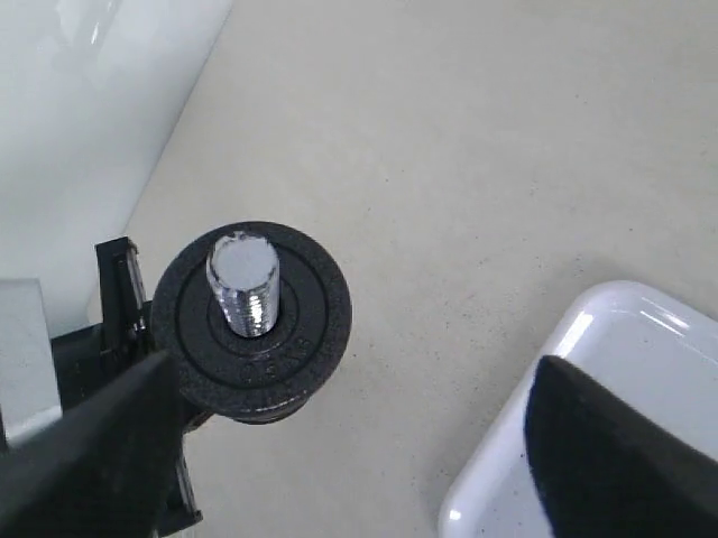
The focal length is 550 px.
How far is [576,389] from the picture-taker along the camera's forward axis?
3.90 inches

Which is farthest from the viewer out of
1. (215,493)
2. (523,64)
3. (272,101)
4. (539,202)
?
(272,101)

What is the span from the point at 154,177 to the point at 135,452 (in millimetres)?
857

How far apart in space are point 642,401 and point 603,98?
18.4 centimetres

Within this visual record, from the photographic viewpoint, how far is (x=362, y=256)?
1.548 ft

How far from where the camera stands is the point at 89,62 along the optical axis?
0.684m

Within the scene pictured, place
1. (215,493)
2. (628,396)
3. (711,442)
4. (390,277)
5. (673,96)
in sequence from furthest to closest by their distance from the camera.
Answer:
1. (215,493)
2. (390,277)
3. (673,96)
4. (628,396)
5. (711,442)

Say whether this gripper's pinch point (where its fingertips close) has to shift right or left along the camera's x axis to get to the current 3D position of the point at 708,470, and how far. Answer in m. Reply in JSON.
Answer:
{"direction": "right", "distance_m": 0.048}

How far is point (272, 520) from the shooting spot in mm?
461

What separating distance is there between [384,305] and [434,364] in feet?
0.231

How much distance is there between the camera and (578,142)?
35.2 cm

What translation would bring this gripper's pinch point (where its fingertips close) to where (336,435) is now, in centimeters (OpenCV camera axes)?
(-1.6, 11.8, 31.5)

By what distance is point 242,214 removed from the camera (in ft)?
2.115

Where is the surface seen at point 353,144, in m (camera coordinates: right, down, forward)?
(-0.003, -0.096, 0.526)

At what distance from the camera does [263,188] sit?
24.67 inches

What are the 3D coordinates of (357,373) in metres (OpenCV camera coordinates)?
(0.000, 0.102, 0.437)

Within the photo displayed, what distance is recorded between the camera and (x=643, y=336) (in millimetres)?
291

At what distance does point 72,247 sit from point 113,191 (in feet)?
0.358

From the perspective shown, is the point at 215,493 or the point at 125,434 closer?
the point at 125,434

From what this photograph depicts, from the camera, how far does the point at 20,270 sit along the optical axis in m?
0.823

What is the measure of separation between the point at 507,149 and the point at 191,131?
1.896 feet

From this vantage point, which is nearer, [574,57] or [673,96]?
[673,96]

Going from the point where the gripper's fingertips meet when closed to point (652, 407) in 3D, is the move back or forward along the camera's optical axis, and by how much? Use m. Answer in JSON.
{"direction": "forward", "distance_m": 0.158}

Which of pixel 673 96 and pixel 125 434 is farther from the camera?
pixel 673 96

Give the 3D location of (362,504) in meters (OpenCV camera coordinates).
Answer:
(0.004, 0.186, 0.397)

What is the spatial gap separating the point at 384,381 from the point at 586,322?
16.0 cm

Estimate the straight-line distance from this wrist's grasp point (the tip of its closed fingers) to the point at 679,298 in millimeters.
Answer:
232
